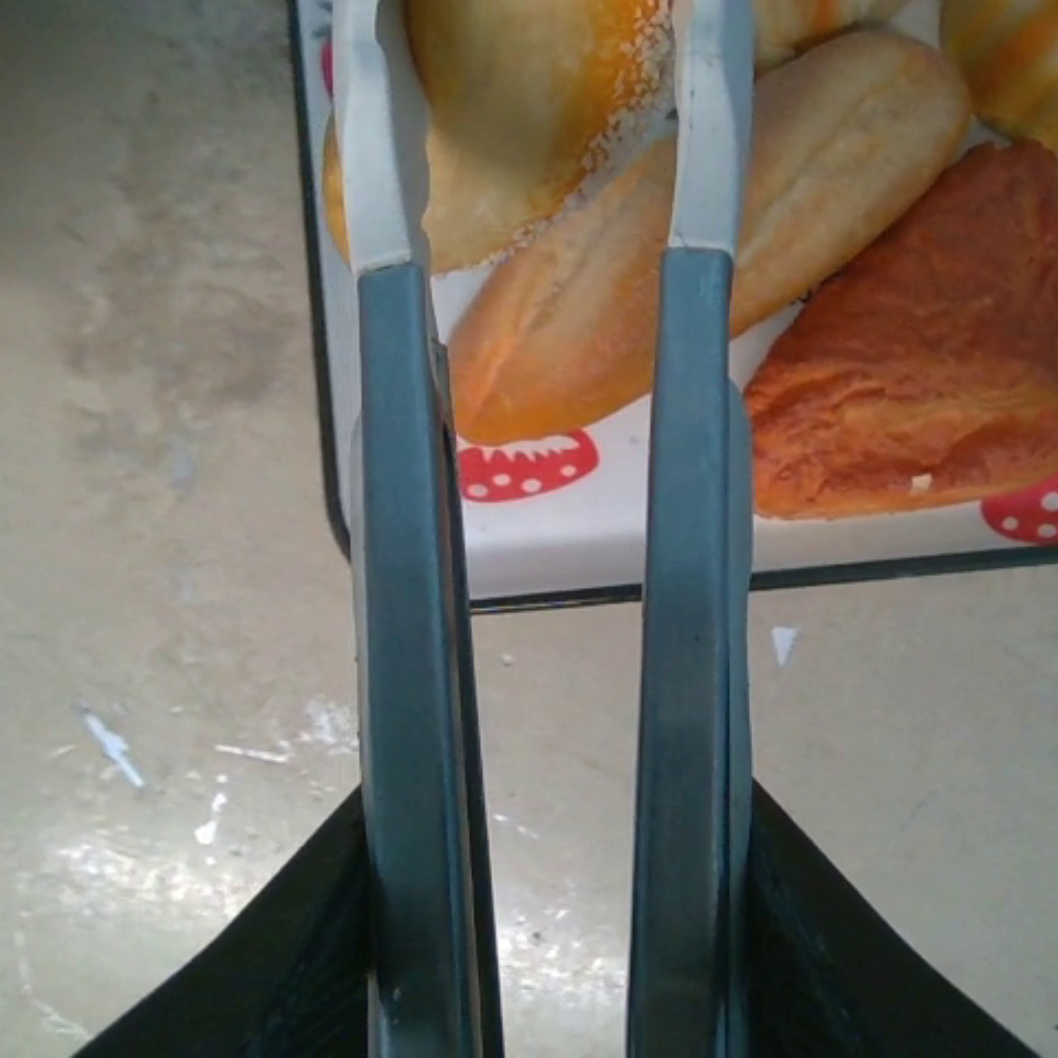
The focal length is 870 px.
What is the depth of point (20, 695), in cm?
30.8
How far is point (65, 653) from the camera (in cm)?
30.8
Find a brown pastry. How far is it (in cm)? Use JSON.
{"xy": [924, 380], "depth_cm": 26.0}
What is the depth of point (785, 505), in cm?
28.5
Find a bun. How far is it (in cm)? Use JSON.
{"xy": [860, 120], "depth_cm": 26.4}
